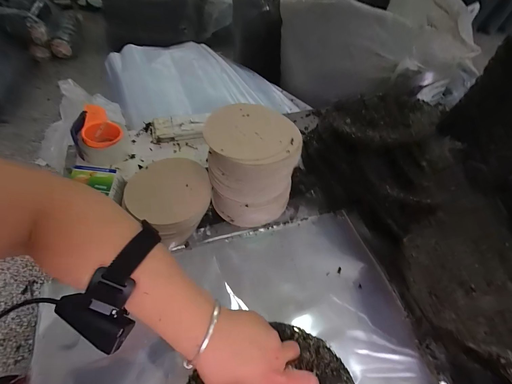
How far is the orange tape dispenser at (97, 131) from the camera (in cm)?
59.6
